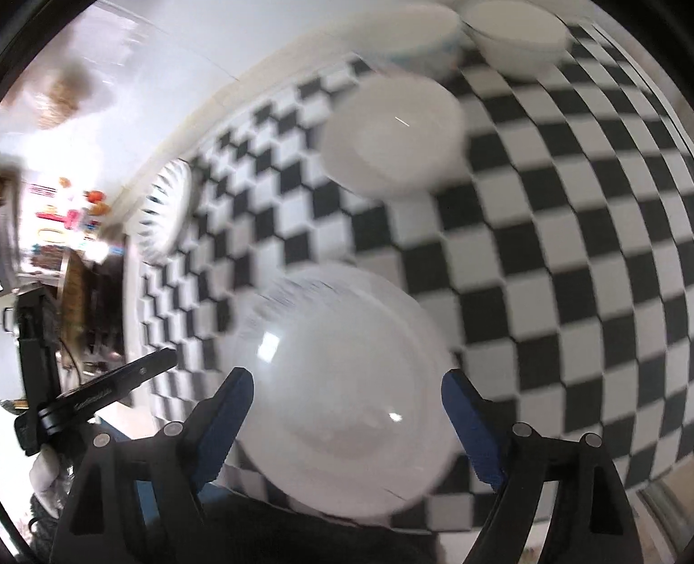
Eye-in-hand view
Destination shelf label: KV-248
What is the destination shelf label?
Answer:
The destination shelf label is KV-248.
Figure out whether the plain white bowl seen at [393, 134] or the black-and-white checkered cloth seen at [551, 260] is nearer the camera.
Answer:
The black-and-white checkered cloth
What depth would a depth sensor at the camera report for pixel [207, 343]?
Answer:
336 mm
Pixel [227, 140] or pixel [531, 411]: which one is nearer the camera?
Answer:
Pixel [531, 411]
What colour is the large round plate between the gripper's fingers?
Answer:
The large round plate is white.
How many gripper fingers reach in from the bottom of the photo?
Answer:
Two fingers.
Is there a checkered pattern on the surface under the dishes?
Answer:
Yes, the surface under the dishes has a checkered pattern.
